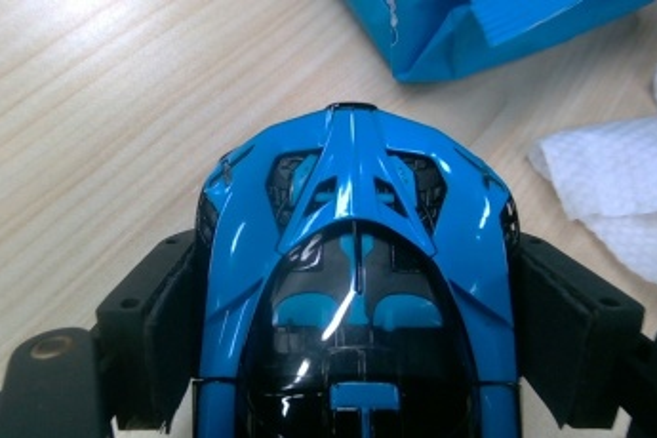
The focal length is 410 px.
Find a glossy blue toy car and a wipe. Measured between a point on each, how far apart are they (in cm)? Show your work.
Glossy blue toy car: pixel (357, 223), depth ≈ 7.4 cm
Wipe: pixel (627, 168), depth ≈ 12.6 cm
Gap across the image ≈ 9.1 cm
Depth gap = 12.6 - 7.4 = 5.2 cm
Total distance = sqrt(gap across the image^2 + depth gap^2) = sqrt(9.1^2 + 5.2^2) = 10.5 cm
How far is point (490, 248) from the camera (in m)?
0.077
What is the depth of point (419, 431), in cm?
6.8
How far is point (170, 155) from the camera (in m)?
0.135
